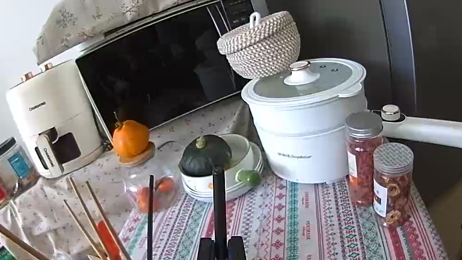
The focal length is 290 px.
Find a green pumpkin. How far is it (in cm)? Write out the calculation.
Position in the image: (209, 152)
Edges: (182, 155), (231, 155)
Apparent size = 231 - 182 = 49 px
Physical size ≈ 9.6 cm
Depth = focal length · physical size / apparent size = 290 · 9.6 / 49 = 56.8 cm
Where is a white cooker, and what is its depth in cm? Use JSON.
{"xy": [302, 106], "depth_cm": 41.4}
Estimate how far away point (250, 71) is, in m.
0.541
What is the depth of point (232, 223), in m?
0.508
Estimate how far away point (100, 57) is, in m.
0.570
